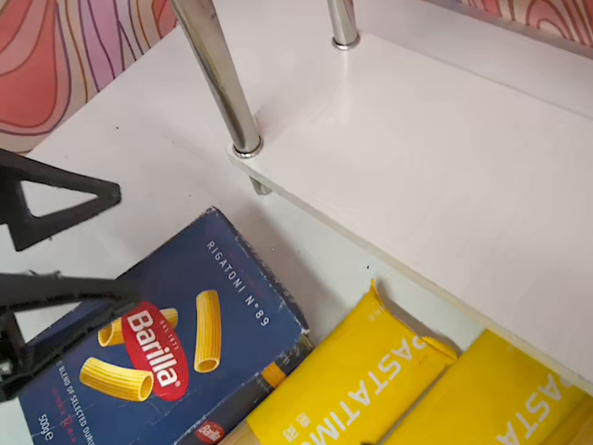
Q: Need to know the nearer one: the spot at pixel [20, 60] or the spot at pixel [341, 19].
A. the spot at pixel [20, 60] B. the spot at pixel [341, 19]
A: B. the spot at pixel [341, 19]
Q: depth of the spot at pixel [566, 49]
A. 1582mm B. 2722mm C. 920mm D. 535mm
A: D. 535mm
Q: If I'm looking through this camera, how far away is the spot at pixel [94, 298]?
A. 246mm B. 516mm
A: A. 246mm
Q: How far off is the spot at pixel [175, 74] from the spot at pixel [566, 49]?
A. 492mm B. 298mm
A: A. 492mm
Q: i need the depth for the spot at pixel [345, 99]
A. 452mm B. 906mm C. 1814mm
A: A. 452mm
